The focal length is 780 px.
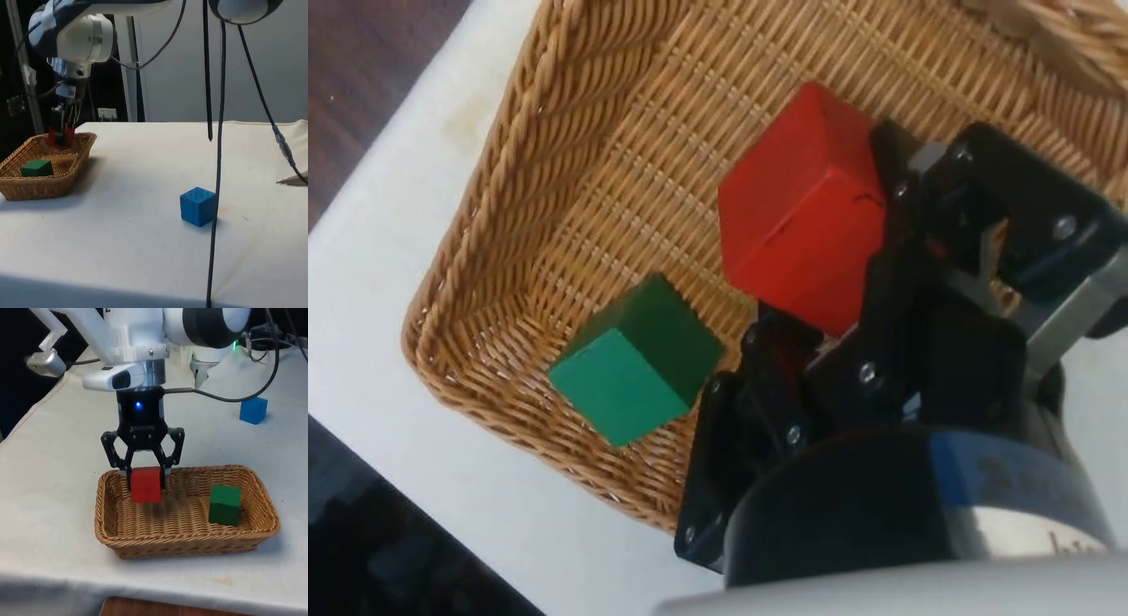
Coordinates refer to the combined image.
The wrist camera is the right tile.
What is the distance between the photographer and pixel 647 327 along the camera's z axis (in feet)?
1.098

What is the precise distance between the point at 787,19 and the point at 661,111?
0.064m

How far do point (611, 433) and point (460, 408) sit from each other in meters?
0.079

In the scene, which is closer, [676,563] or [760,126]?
[760,126]

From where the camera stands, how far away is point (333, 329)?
18.62 inches

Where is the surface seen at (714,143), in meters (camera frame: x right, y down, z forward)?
(-0.002, -0.074, 0.320)

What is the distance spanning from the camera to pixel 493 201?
307mm

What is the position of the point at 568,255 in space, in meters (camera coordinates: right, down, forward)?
(-0.073, -0.032, 0.373)

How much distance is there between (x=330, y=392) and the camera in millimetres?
507

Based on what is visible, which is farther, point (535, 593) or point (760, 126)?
point (535, 593)

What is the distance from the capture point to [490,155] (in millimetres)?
295

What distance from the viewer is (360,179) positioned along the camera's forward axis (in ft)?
1.327

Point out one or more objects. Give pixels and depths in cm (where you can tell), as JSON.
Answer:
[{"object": "red block", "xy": [802, 205]}, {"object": "green block", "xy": [636, 360], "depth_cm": 32.5}]

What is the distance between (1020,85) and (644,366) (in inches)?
7.01

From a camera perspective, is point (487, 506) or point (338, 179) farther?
point (487, 506)

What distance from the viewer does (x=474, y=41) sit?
1.123 ft

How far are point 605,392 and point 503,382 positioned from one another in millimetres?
73

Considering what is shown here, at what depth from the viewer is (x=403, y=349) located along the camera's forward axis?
0.364 m
